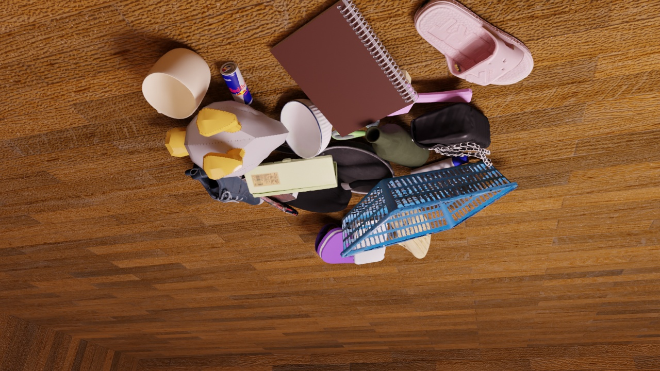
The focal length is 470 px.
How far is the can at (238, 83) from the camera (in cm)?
88.3
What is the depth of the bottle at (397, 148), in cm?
93.5
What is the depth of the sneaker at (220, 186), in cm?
113.2
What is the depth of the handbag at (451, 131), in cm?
91.2
